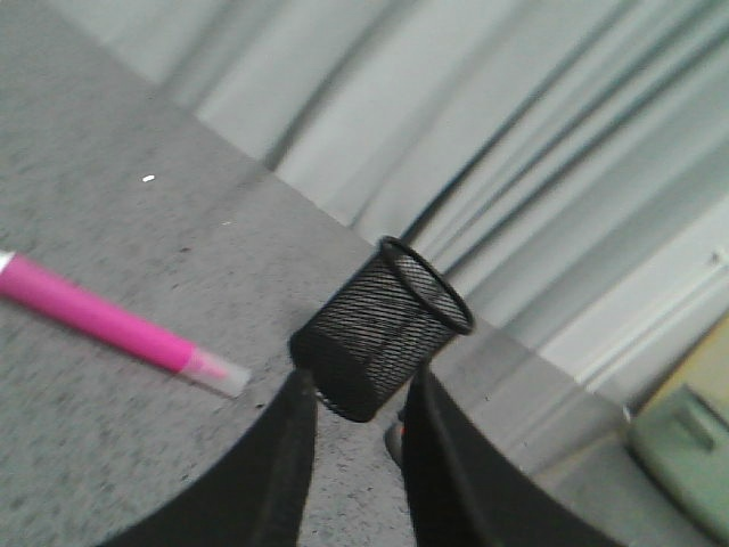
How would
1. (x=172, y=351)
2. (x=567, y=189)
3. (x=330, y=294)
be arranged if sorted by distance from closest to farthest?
(x=172, y=351) < (x=330, y=294) < (x=567, y=189)

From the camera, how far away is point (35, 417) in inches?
8.50

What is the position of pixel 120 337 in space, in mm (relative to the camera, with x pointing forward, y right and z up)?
(266, -115, -41)

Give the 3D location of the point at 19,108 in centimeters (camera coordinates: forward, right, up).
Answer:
(36.6, -22.3, 9.2)

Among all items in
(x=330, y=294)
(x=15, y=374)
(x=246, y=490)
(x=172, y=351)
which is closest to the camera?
(x=246, y=490)

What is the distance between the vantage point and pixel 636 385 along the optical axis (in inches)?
42.92

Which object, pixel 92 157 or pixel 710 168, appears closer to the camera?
pixel 92 157

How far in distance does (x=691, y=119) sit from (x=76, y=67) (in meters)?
0.765

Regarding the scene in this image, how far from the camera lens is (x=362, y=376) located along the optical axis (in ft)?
1.209

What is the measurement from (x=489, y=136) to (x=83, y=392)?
579 mm

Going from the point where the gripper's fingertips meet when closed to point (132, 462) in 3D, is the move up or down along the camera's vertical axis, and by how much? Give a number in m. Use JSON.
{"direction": "down", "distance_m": 0.054}

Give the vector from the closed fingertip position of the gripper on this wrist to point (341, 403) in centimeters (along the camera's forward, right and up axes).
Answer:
(25.3, -1.5, -6.8)

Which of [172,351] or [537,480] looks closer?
[537,480]

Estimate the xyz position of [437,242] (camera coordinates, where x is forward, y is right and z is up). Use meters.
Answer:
(0.765, 0.099, 0.012)

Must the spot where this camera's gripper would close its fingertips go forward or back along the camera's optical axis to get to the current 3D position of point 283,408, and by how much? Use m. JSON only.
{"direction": "back", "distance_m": 0.020}

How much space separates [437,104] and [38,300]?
510mm

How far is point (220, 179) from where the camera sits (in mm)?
535

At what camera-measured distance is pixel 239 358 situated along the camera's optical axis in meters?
0.339

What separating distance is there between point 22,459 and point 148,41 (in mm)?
469

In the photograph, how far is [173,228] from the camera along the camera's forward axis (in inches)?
15.71

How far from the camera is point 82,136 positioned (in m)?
0.402

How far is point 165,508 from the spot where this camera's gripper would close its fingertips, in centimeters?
5.5

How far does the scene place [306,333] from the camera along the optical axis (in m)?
0.385

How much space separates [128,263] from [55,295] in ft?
0.270

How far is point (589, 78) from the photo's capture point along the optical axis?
0.693 meters

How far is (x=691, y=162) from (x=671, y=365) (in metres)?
0.462

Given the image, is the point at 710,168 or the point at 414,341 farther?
the point at 710,168
